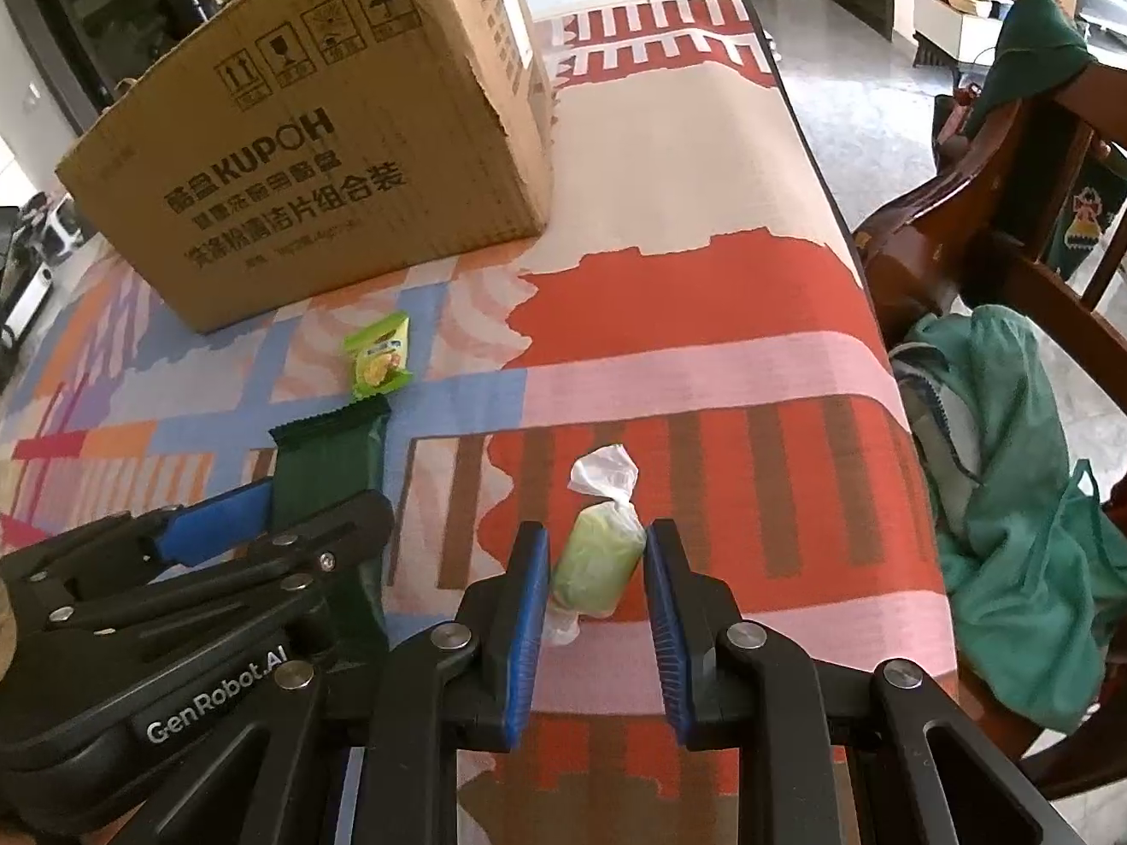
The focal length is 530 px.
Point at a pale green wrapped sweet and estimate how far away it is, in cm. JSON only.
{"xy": [597, 558], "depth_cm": 11.4}
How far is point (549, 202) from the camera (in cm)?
22.9
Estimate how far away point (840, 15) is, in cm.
210.8
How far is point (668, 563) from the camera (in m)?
0.100
